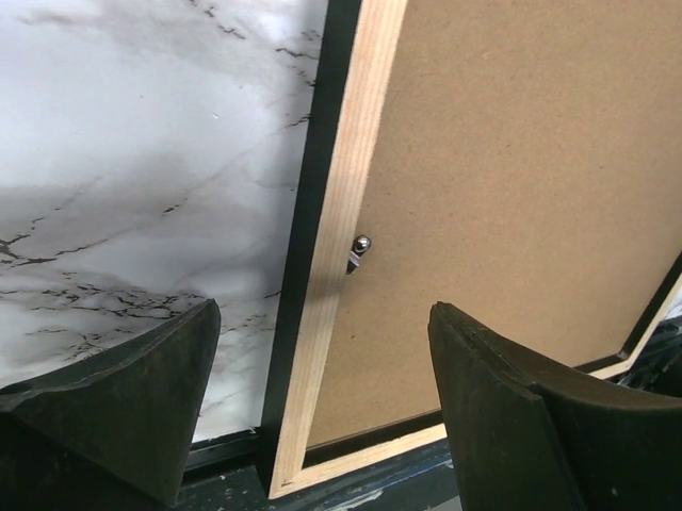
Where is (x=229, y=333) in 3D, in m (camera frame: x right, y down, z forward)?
(-0.046, 0.029, 0.166)

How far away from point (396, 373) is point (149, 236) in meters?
0.139

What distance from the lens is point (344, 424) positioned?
0.217 m

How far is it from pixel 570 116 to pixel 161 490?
0.690 feet

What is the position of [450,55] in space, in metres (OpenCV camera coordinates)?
(0.037, -0.071, 0.143)

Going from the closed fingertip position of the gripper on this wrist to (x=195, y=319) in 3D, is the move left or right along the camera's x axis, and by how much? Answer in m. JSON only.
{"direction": "left", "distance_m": 0.037}

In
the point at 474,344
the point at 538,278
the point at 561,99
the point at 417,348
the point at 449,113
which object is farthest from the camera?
the point at 538,278

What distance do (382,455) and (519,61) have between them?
8.10 inches

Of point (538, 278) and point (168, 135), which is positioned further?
point (538, 278)

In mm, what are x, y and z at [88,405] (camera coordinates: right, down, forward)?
(-43, 25, 70)

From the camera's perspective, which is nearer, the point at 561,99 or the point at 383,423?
the point at 561,99

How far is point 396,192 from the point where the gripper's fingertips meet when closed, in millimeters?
54

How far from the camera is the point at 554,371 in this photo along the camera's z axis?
0.084 meters

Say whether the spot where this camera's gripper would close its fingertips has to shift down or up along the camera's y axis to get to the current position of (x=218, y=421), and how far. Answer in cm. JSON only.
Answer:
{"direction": "down", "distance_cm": 5.3}

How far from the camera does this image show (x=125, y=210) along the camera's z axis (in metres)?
0.126

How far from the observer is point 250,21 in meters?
0.119

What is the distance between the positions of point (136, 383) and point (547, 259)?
220 millimetres

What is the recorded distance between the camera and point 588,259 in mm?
260

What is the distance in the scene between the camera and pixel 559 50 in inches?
6.59

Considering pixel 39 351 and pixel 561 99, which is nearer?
pixel 39 351

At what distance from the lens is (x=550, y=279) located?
0.249m

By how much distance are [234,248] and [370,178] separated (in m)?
0.055

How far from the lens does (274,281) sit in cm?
16.5

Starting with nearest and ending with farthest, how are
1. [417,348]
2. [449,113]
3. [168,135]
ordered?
1. [168,135]
2. [449,113]
3. [417,348]

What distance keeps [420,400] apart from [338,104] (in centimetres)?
17.8

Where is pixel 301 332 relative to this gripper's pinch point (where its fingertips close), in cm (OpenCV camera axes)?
(-1.0, 0.8, 0.8)

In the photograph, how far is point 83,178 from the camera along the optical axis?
0.117m
